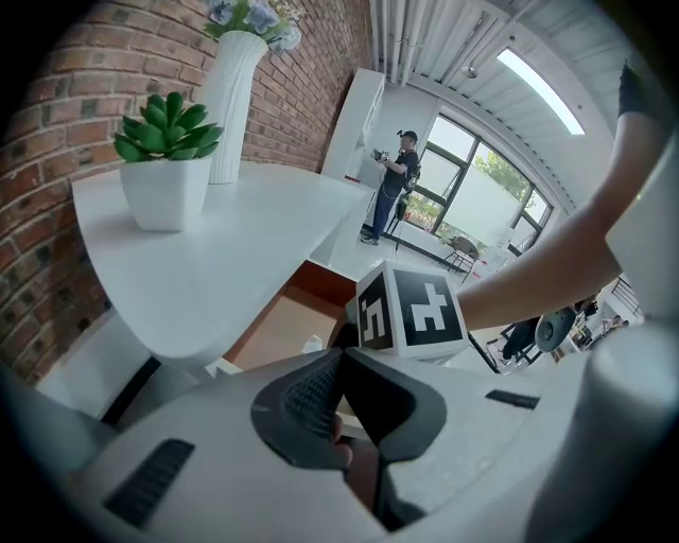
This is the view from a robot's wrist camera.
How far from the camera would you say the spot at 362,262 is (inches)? Close to 77 inches.
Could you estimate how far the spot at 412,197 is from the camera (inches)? Depth: 110 inches.
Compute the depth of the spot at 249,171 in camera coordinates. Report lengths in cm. About 36 centimeters.
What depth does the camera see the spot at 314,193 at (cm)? Close to 34 centimeters.
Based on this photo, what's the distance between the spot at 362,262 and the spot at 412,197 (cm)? Around 192 centimeters.
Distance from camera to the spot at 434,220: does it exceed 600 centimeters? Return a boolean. False
